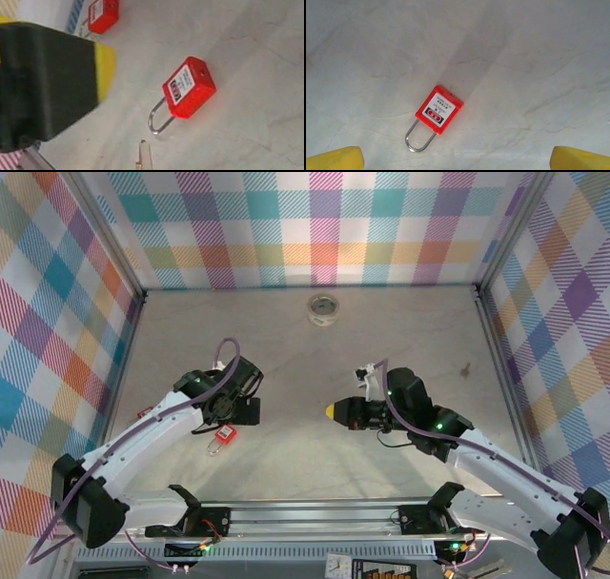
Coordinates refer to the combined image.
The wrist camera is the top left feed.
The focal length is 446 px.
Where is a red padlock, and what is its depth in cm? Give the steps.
Pixel: (189, 89)
Edges: (165, 83), (194, 112)
Size in pixels = √((194 - 165)² + (112 - 83)²) = 41 px
Real size ≈ 4.0 cm
Distance from the camera = focal length · real size / size in pixels = 446 · 4.0 / 41 = 43.5 cm
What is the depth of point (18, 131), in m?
0.23
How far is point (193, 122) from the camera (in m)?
0.42
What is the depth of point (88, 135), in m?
0.58
